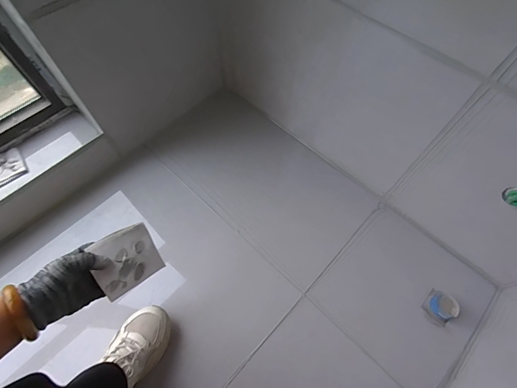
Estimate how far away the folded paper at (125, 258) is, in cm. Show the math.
Edge pixels: (93, 277), (154, 244)
True size ≈ 10.5 cm
Size in pixels = √((154 - 93)² + (277 - 244)²) = 69 px
Focal length ≈ 290 px
Depth = focal length × true size / size in pixels = 290 × 10.5 / 69 = 44.1 cm
